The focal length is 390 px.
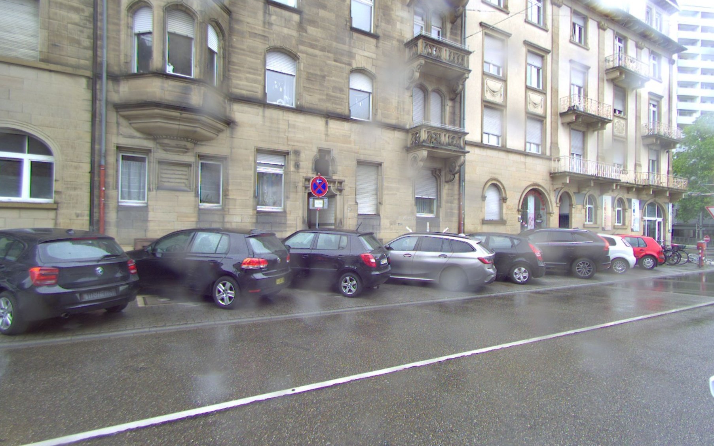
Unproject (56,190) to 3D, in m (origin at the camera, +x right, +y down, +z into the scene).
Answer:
(-8.40, -0.88, 10.76)

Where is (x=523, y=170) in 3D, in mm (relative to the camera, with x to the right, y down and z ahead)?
(9175, -2792, 21679)

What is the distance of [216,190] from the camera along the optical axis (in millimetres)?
13693

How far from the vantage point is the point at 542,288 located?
37.1ft

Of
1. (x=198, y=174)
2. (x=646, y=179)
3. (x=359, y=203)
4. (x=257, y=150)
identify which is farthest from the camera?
(x=646, y=179)

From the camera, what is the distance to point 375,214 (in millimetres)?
16476

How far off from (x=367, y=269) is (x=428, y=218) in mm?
9727

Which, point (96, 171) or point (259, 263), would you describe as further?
point (96, 171)

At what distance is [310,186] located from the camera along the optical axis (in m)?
11.6

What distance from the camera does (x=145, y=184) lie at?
12.1 metres

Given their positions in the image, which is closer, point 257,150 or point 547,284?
point 547,284

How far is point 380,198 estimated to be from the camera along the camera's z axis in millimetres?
16660

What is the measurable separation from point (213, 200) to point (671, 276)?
2169 cm

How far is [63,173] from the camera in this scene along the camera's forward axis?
427 inches

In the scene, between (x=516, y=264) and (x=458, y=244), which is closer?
(x=458, y=244)

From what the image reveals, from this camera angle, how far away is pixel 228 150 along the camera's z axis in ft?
43.5

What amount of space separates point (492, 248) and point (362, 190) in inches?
283

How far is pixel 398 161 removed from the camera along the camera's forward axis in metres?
17.1

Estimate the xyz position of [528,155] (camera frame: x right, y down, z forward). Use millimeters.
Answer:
(9594, -3629, 21951)

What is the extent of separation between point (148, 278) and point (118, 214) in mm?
6049

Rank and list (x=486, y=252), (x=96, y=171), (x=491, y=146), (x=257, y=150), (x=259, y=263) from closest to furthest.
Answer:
(x=259, y=263), (x=486, y=252), (x=96, y=171), (x=257, y=150), (x=491, y=146)

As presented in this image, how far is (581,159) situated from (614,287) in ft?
40.7

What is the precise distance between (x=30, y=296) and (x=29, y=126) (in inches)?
303
